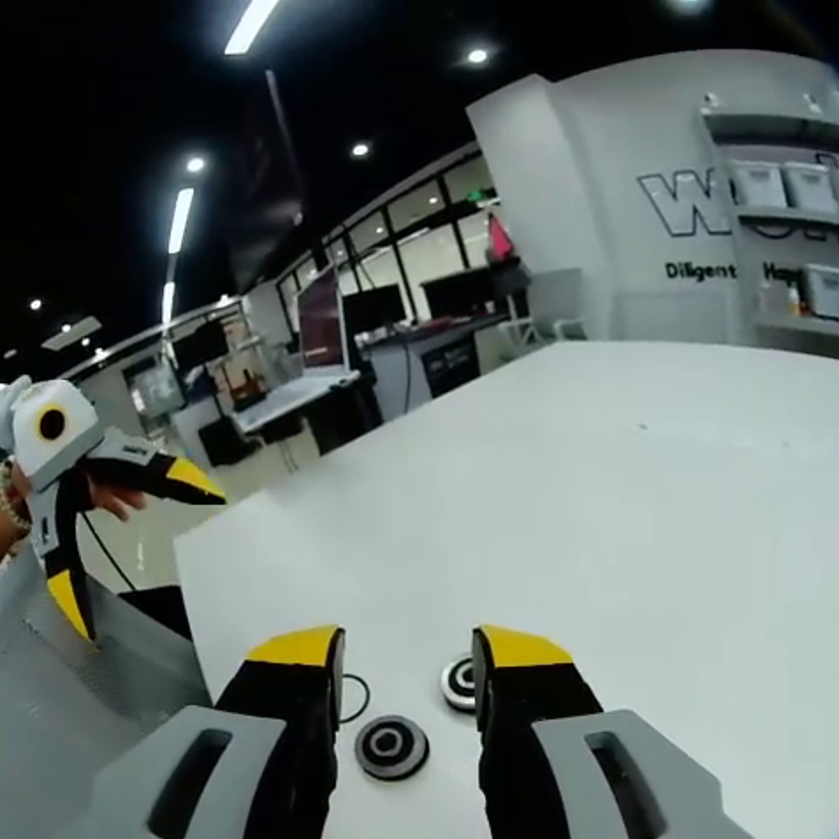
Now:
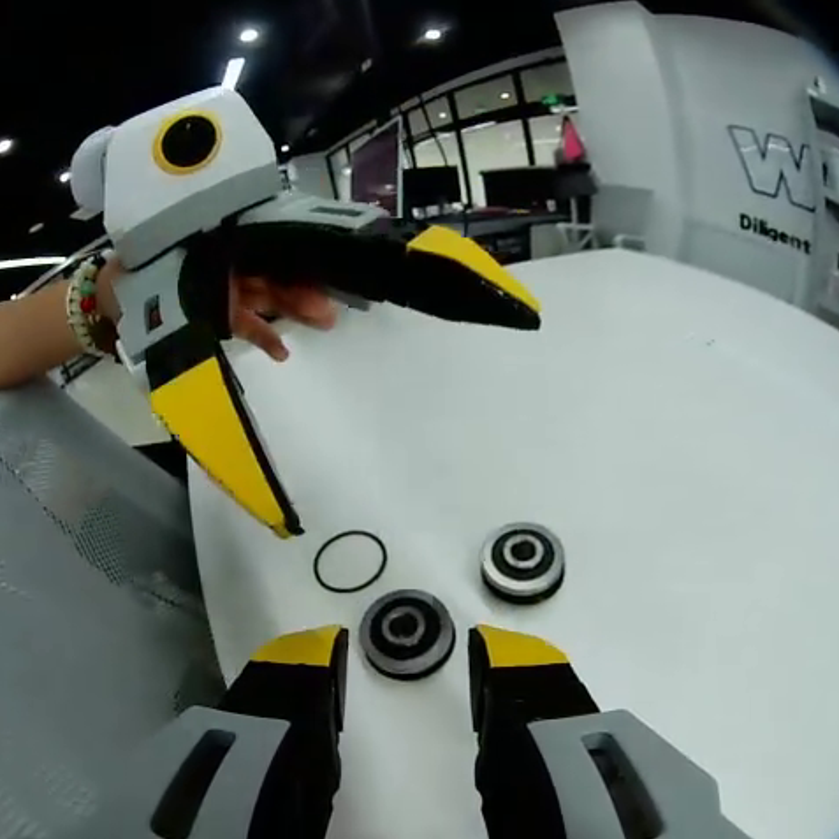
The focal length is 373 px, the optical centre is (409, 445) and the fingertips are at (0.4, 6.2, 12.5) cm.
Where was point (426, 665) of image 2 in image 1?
[407, 768]
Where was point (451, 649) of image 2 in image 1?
[427, 753]
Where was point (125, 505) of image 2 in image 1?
[131, 656]
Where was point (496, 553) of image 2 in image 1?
[452, 680]
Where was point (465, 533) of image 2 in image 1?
[430, 662]
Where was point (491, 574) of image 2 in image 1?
[450, 696]
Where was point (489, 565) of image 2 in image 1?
[448, 690]
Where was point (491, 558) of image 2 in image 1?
[448, 684]
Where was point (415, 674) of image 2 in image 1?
[400, 775]
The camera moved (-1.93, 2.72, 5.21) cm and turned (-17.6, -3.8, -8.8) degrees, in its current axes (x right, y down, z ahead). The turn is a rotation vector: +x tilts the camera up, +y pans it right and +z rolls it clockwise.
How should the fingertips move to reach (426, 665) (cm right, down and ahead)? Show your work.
In image 1: (407, 768)
Lens distortion: too large to triangulate
Depth by eye ≈ 13.7 cm
Right of the camera ≈ 0.7 cm
Down from the camera ≈ 9.2 cm
From the fingertips = (right, down, depth) - fingertips = (0.7, 9.2, 13.7) - (0.4, 6.2, 12.5) = (0.3, 3.0, 1.2) cm
If I closed now, would that point be between the fingertips? no
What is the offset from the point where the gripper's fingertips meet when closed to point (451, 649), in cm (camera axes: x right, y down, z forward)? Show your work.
In image 1: (427, 753)
Lens distortion: too large to triangulate
Depth by eye ≈ 14.7 cm
Right of the camera ≈ 1.9 cm
Down from the camera ≈ 9.0 cm
From the fingertips = (right, down, depth) - fingertips = (1.9, 9.0, 14.7) - (0.4, 6.2, 12.5) = (1.5, 2.8, 2.2) cm
If I closed now, would that point be between the fingertips? no
